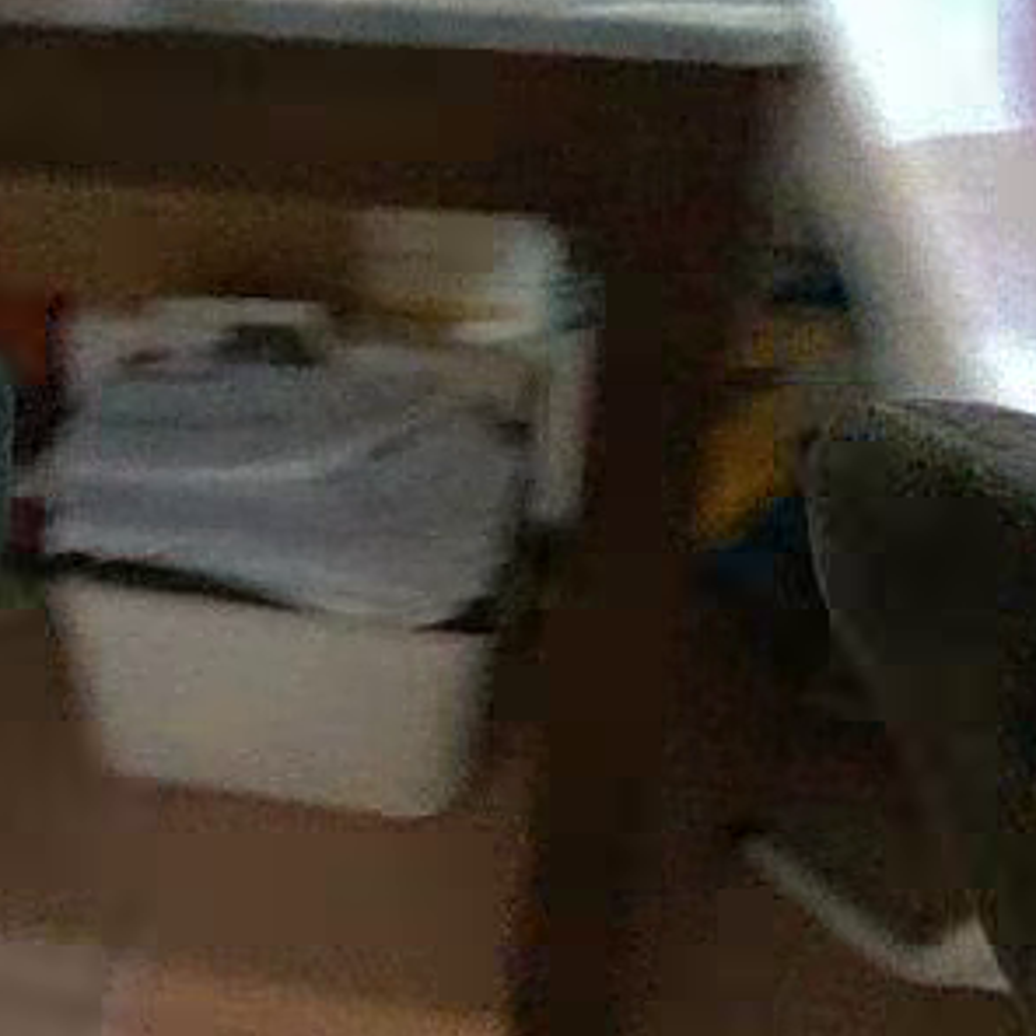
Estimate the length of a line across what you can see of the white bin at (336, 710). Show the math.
True size ~ 31.1 cm
Endpoints: (74, 674), (480, 730)
Size in the image = sqrt((480 - 74)**2 + (730 - 674)**2) = 410 px
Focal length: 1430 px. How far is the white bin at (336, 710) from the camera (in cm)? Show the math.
Distance from the camera = focal length * true size / size in the image = 1430 * 31.1 / 410 = 108.5 cm
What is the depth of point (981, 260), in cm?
34.5
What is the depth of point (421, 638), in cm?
97.9
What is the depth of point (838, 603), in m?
0.10
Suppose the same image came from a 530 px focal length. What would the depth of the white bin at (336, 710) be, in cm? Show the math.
Distance from the camera = focal length * true size / size in the image = 530 * 31.1 / 410 = 40.2 cm
